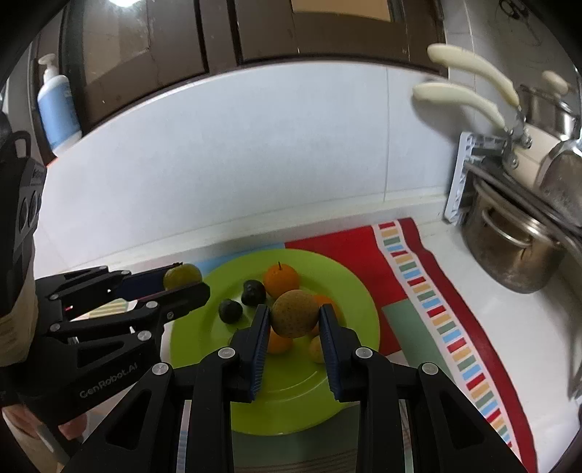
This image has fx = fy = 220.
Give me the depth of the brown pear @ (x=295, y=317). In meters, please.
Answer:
I'd estimate 0.110 m.
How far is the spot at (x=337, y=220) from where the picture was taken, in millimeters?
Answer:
The spot at (x=337, y=220) sits about 302 mm away.
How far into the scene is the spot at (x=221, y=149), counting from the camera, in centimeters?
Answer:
Roughly 22.9 cm from the viewpoint.
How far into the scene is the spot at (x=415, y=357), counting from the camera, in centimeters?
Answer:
Roughly 18.0 cm.
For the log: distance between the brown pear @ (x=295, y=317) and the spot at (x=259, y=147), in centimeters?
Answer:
Roughly 20.2 cm.
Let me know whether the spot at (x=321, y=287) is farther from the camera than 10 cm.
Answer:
yes
